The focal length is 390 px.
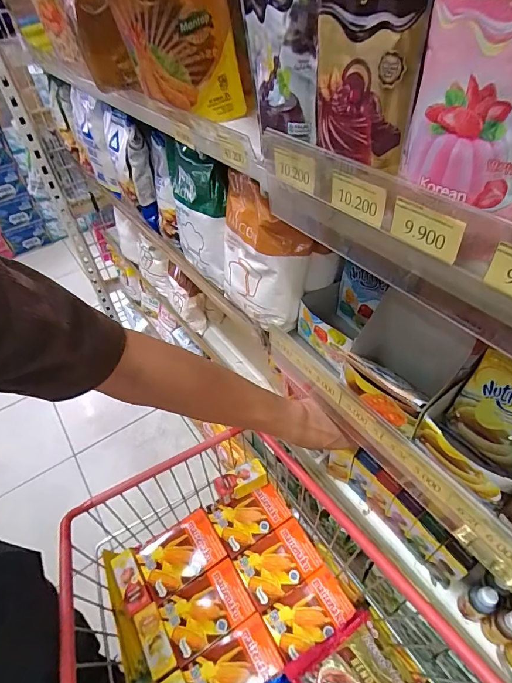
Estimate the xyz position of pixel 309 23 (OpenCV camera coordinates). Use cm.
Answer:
(3.8, -22.5, 27.5)

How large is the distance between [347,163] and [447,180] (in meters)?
0.07

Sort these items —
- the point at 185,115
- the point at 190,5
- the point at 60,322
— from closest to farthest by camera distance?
the point at 60,322
the point at 190,5
the point at 185,115

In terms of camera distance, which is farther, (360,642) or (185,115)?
(360,642)

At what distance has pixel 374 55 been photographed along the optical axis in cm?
23.3

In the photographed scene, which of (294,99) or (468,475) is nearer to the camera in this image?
(294,99)

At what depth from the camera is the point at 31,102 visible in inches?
42.49

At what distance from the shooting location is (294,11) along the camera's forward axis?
278 millimetres

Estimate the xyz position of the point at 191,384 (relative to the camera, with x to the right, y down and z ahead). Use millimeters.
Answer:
(-63, 42, 386)

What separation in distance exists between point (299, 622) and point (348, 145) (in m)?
0.65

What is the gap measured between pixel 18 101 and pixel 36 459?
1207 millimetres

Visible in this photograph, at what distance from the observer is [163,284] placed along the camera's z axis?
0.98 meters

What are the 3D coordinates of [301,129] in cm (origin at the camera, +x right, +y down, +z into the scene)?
(3.8, -17.8, 32.8)

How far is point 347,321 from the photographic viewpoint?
580mm

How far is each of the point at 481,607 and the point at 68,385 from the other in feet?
1.71

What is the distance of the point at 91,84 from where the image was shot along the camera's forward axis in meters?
0.71

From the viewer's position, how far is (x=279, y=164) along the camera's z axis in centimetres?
34.0

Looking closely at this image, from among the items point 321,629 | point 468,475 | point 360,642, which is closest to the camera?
point 468,475

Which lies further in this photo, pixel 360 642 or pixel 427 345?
pixel 360 642

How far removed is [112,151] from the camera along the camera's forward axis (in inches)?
29.44

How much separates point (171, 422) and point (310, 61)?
1.47 meters

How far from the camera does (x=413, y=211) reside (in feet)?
0.83

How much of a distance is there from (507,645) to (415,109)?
58.2 cm
